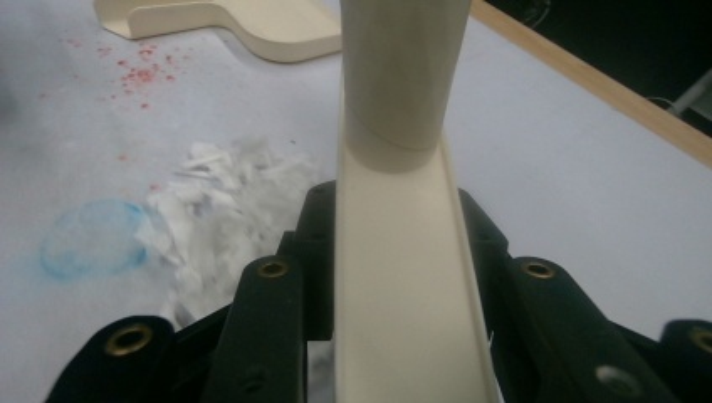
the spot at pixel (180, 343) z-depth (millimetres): 63
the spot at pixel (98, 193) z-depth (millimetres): 187
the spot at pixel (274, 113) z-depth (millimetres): 245
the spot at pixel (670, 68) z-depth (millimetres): 1278
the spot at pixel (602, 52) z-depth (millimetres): 1460
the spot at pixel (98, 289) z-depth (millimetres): 159
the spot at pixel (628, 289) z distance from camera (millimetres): 207
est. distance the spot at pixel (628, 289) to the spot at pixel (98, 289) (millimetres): 274
